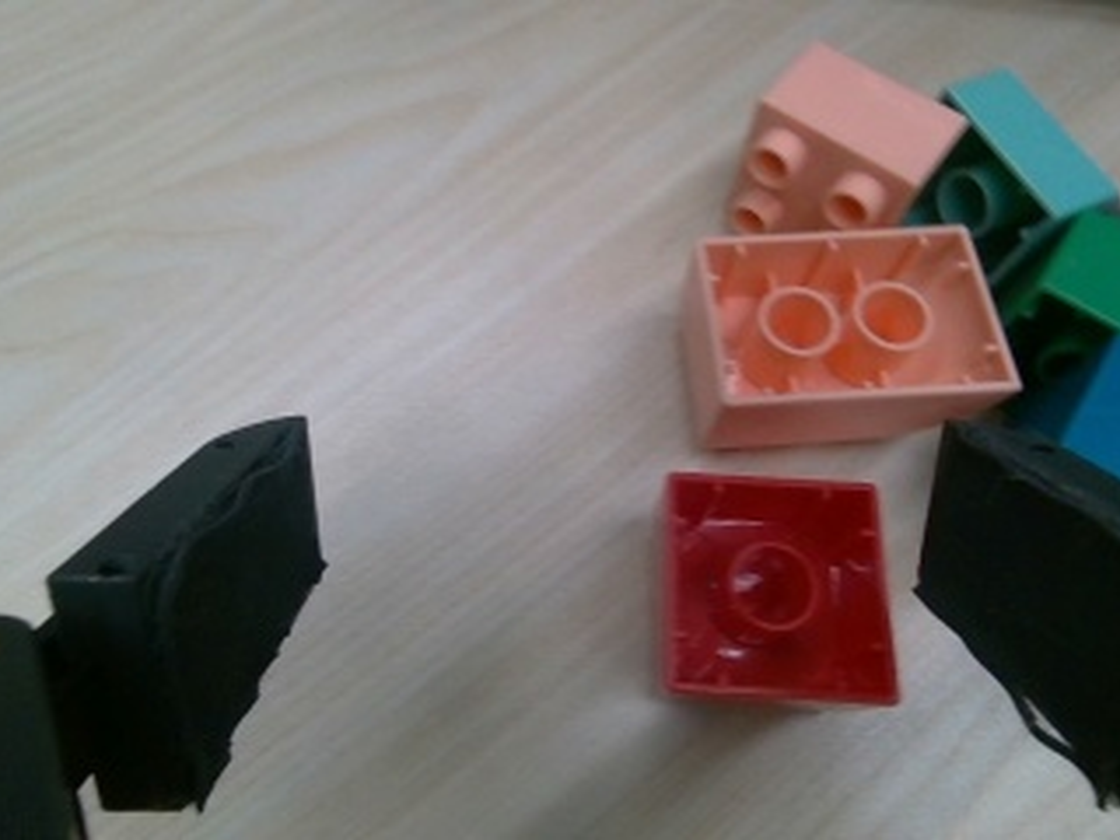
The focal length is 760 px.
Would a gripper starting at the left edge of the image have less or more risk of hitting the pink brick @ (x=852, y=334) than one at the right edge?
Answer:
less
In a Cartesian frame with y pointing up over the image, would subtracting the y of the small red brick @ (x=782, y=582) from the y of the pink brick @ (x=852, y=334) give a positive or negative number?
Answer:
positive
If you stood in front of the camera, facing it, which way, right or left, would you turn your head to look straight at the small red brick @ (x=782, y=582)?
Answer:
left
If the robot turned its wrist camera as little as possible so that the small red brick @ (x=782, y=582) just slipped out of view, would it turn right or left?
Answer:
left
